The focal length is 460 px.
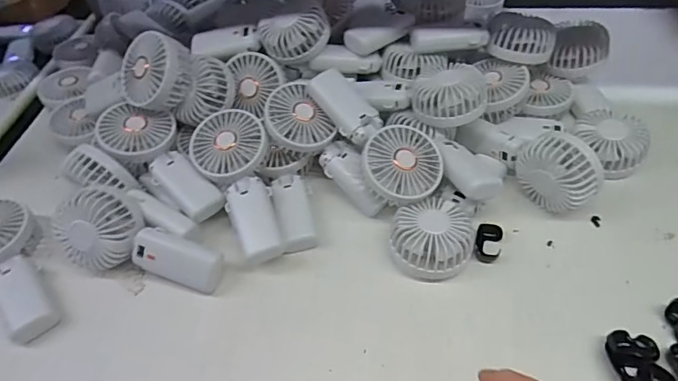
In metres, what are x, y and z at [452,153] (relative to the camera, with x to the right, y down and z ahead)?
(0.131, -0.043, 0.531)

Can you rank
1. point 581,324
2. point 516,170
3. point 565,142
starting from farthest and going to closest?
1. point 516,170
2. point 565,142
3. point 581,324

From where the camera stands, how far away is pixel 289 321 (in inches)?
18.13

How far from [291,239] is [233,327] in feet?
0.34

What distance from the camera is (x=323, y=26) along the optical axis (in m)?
0.58

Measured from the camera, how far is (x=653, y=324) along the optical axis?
435mm

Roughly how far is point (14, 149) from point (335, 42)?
50.8 centimetres

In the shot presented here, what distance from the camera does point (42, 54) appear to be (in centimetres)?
89.2

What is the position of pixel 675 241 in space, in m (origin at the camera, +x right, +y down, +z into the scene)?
(0.368, 0.055, 0.500)

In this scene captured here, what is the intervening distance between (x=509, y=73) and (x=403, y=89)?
0.14 m

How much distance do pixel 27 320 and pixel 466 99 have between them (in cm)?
51.4

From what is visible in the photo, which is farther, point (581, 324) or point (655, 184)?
point (655, 184)

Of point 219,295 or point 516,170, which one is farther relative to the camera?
point 516,170

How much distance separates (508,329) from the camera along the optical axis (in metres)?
0.45

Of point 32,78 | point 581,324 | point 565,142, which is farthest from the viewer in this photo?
point 32,78

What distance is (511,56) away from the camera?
0.59 meters

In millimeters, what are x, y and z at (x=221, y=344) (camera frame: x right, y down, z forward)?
(-116, 151, 457)

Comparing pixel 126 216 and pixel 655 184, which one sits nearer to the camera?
pixel 126 216

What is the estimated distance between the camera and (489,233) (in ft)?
1.64

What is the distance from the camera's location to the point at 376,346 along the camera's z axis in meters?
0.45

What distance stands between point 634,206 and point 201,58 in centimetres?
54.8

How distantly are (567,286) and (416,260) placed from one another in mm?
159

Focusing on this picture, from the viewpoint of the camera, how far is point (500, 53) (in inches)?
23.36
